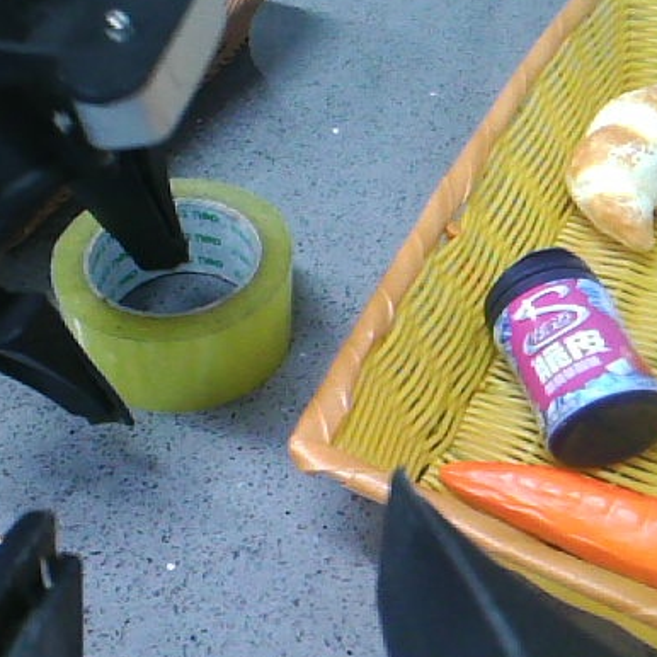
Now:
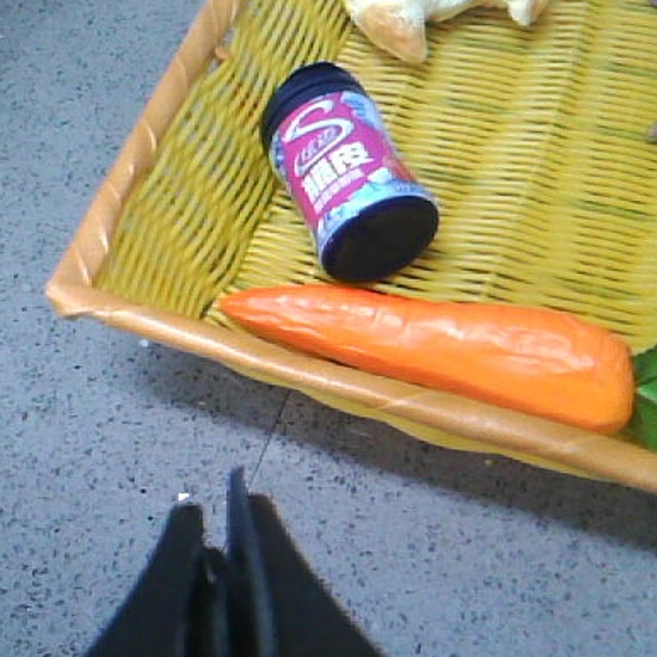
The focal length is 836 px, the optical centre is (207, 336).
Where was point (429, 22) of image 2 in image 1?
[656, 212]
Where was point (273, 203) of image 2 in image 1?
[489, 373]
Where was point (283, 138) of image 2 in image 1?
[512, 316]
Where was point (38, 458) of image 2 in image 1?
[247, 600]
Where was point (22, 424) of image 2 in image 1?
[233, 563]
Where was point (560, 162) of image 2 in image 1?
out of view
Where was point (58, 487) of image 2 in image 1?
[265, 634]
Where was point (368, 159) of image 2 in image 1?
[606, 348]
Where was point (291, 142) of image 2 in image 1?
[522, 321]
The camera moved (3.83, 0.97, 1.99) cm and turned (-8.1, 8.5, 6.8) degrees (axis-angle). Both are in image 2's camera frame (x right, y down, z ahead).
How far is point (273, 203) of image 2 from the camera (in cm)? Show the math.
In image 1: (489, 373)
Lens distortion: small
With the camera's turn undone = (489, 373) rotated by (8.1, -8.5, -6.8) degrees = (353, 230)
Disparity in x = 353 - 273 = 80 px
Pixels from centre = 353 - 207 = 146 px
Depth = (focal length * move right - pixels from centre * move ahead) / disparity = (836 * 3.83 - 146 * 1.99) / 80 = (3201.88 - 290.54) / 80 = 2911.34 / 80 = 36.4 cm
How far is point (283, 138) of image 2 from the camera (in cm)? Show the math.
In image 1: (512, 316)
Lens distortion: small
With the camera's turn undone = (512, 316) rotated by (8.1, -8.5, -6.8) degrees = (370, 172)
Disparity in x = 370 - 283 = 87 px
Pixels from centre = 370 - 207 = 163 px
Depth = (focal length * move right - pixels from centre * move ahead) / disparity = (836 * 3.83 - 163 * 1.99) / 87 = (3201.88 - 324.37) / 87 = 2877.51 / 87 = 33.1 cm
